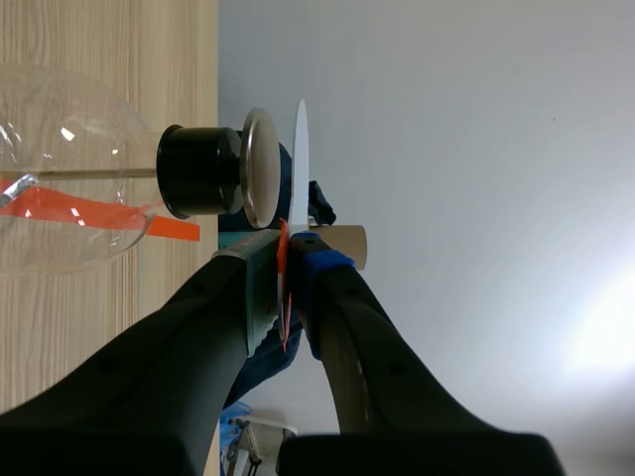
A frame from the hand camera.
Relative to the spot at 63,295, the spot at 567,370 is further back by 132.5cm.
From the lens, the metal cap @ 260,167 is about 15.2cm away.
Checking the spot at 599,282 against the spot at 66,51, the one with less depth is the spot at 66,51.
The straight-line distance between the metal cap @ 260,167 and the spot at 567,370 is 184.4cm.
